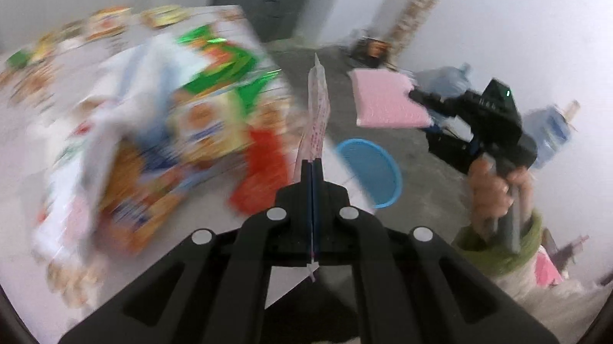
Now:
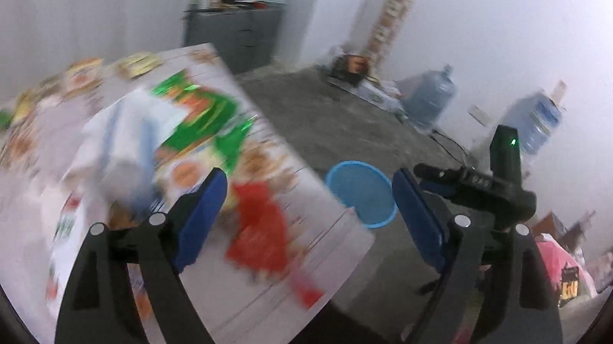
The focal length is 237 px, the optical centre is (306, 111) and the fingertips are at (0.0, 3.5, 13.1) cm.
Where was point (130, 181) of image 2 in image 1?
[144, 115]
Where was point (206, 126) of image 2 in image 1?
[226, 76]
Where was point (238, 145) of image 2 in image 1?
[255, 96]
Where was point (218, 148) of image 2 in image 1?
[236, 95]
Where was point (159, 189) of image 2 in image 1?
[171, 129]
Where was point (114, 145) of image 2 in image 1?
[134, 80]
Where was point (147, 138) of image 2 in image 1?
[165, 80]
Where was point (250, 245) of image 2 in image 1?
[252, 194]
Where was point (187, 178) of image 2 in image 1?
[201, 120]
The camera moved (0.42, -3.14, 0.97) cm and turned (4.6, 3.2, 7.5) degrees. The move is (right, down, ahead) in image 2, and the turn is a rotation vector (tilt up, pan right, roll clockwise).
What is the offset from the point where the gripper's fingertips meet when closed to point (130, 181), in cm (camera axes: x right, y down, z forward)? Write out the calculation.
In image 1: (144, 115)
Lens distortion: too large to triangulate
Estimated depth ≈ 19.3 cm
Right of the camera ≈ -18.9 cm
Down from the camera ≈ 7.6 cm
Offset = (right, down, depth) − fingertips = (-18.9, 7.6, 19.3) − (0.0, 3.5, 13.1) = (-18.9, 4.1, 6.2) cm
Is that point where the fingertips would close? no
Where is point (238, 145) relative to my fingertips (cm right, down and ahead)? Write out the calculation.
In image 1: (255, 96)
Lens distortion: too large to triangulate
Estimated depth ≈ 31.4 cm
Right of the camera ≈ -9.4 cm
Down from the camera ≈ 4.8 cm
Offset = (right, down, depth) − fingertips = (-9.4, 4.8, 31.4) − (0.0, 3.5, 13.1) = (-9.4, 1.3, 18.3) cm
Is that point where the fingertips would close? no
